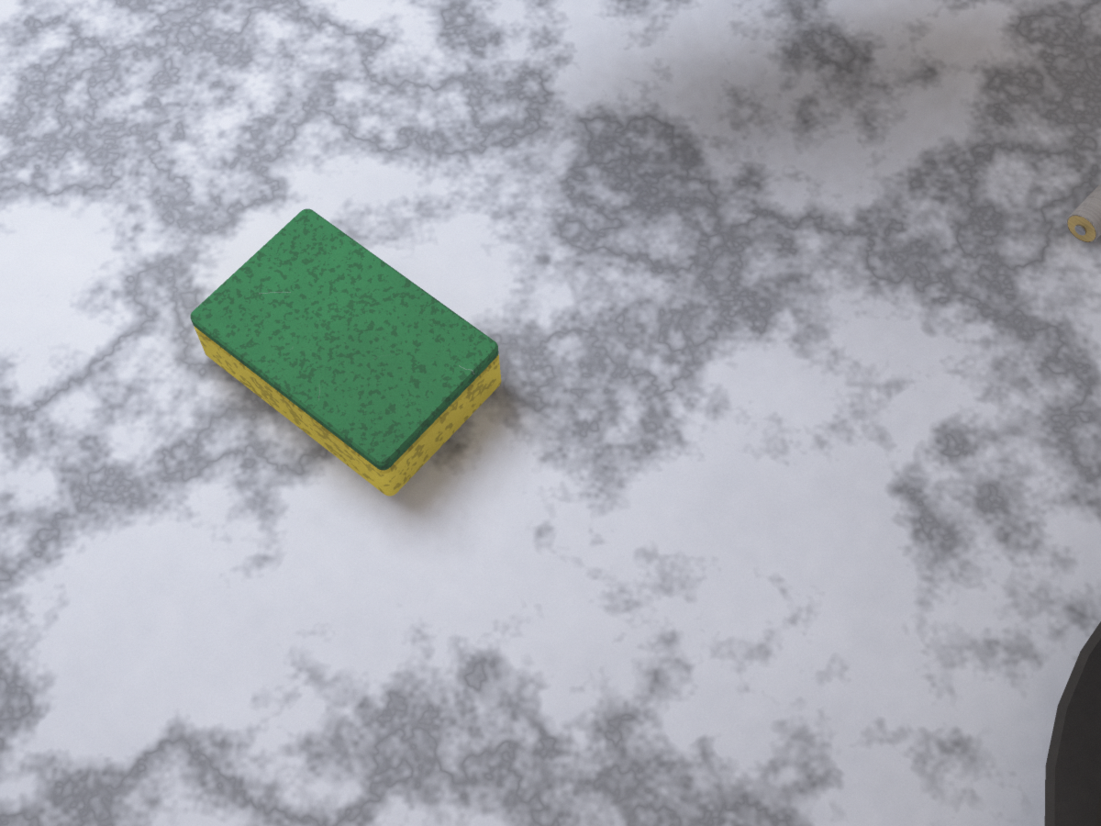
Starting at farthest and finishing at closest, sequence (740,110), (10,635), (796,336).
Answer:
(740,110) → (796,336) → (10,635)

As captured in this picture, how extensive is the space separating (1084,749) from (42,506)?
15.07 inches

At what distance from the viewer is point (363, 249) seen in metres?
0.619

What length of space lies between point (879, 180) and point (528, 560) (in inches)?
8.77

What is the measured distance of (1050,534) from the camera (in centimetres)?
59.0

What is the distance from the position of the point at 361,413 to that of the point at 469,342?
4.9cm

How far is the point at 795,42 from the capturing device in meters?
0.700

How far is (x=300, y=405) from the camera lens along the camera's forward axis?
58.9cm

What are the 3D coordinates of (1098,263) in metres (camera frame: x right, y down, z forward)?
(0.221, -0.060, 0.644)

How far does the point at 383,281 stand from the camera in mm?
612

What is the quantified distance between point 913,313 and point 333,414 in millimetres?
232

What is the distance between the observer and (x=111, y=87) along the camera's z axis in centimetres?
69.6

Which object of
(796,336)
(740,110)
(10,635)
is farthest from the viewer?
(740,110)

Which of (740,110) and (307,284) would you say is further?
(740,110)

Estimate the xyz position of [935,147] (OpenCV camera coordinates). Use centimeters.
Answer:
(16.2, -11.2, 67.3)

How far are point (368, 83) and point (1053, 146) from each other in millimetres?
293

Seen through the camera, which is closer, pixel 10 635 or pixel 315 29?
pixel 10 635

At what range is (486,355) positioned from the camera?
23.46 inches

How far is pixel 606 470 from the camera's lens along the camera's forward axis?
60.5cm

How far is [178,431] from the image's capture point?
0.616m

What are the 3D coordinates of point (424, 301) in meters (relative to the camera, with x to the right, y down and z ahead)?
(-0.048, -0.042, 0.608)
